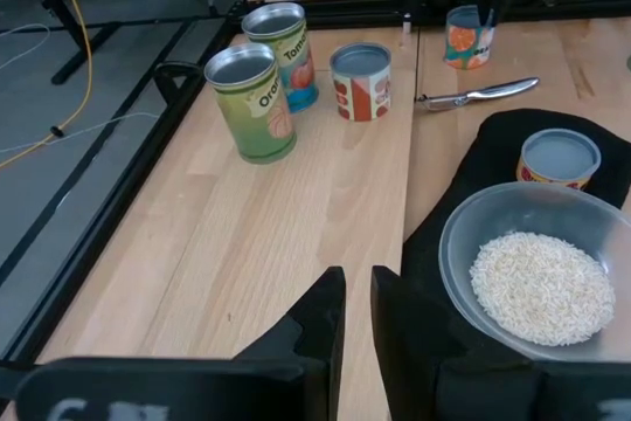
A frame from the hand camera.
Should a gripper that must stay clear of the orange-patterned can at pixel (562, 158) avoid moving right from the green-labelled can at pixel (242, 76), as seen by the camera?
Yes
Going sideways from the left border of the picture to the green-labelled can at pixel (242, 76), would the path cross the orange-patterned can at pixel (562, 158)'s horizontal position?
No
